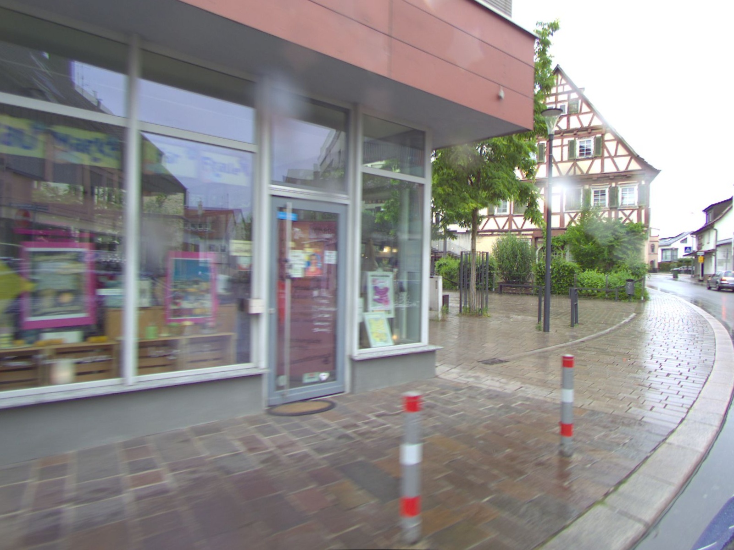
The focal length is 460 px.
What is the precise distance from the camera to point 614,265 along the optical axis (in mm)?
24241

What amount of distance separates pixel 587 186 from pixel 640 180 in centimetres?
276

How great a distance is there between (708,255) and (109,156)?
6195cm

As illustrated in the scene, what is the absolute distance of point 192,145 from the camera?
4.26 metres

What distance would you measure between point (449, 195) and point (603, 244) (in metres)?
14.9

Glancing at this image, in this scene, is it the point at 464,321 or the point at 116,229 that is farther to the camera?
the point at 464,321

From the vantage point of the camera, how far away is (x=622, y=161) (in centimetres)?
2548

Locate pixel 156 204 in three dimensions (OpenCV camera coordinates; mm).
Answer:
(-1866, -607, 4100)

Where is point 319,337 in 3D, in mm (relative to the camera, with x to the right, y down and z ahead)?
(-625, 782, 6000)

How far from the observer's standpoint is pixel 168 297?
4423mm

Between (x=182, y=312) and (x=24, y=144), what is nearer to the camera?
(x=24, y=144)

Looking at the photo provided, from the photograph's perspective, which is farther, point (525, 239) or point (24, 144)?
point (525, 239)

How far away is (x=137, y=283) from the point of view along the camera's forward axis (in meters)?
4.29

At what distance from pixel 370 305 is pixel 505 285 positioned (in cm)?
2184

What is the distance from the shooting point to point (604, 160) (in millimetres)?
25961

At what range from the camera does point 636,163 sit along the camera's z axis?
987 inches

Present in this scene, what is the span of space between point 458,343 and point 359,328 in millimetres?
2864

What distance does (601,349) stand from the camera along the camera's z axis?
813cm

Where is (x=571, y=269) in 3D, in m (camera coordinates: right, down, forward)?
(9.93, -0.27, 21.76)

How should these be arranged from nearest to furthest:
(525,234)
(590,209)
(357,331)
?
(357,331), (590,209), (525,234)

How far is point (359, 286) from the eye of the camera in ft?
18.2

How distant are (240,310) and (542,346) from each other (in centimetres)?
585

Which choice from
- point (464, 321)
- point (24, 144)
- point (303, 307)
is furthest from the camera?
point (464, 321)
